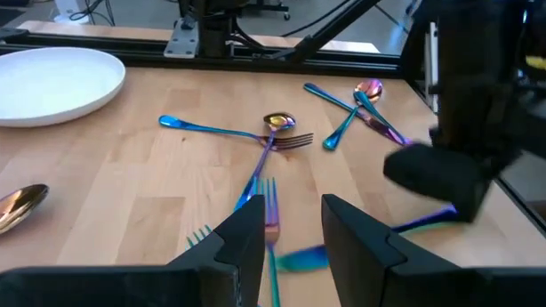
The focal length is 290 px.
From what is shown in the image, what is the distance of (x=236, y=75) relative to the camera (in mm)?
497

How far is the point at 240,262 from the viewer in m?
0.058

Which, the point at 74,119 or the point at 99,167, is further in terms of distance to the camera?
the point at 74,119

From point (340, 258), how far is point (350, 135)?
12.91 inches

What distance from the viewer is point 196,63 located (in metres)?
0.494

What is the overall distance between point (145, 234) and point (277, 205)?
0.127m

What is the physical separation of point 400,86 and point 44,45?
621 millimetres

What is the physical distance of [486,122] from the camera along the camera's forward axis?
227 mm

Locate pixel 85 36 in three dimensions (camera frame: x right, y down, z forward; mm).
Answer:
(-338, -210, 517)

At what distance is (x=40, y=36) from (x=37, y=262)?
1.466 feet

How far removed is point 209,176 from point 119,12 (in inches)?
131.35

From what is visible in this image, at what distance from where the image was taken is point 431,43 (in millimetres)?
475

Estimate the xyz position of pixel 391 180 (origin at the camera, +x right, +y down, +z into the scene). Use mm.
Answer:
(99, 22, 240)

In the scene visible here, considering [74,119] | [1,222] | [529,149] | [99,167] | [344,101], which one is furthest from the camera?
[344,101]

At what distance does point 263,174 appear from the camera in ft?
1.069

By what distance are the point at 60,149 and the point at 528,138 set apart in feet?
1.469

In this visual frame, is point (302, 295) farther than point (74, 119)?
No

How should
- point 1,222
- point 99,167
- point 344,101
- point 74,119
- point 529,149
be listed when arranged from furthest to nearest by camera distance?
point 344,101
point 74,119
point 99,167
point 1,222
point 529,149

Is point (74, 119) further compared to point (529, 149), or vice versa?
point (74, 119)

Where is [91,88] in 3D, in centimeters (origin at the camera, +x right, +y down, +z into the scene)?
(-25.8, -9.2, 40.6)

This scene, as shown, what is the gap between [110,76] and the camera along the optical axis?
420mm

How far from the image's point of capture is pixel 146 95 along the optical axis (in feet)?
1.394

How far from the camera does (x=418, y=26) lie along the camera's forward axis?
482 millimetres
